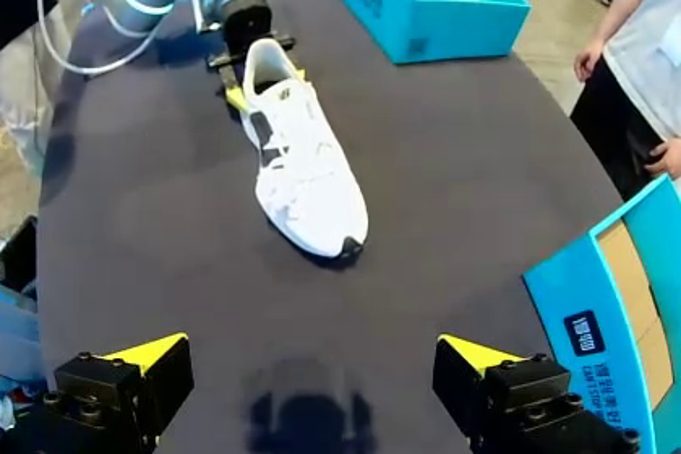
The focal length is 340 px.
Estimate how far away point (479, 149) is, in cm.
48.1
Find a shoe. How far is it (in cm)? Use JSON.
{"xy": [308, 192], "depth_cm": 36.0}
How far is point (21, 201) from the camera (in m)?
1.262
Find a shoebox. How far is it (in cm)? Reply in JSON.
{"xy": [415, 29], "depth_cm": 49.0}
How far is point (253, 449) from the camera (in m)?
0.300
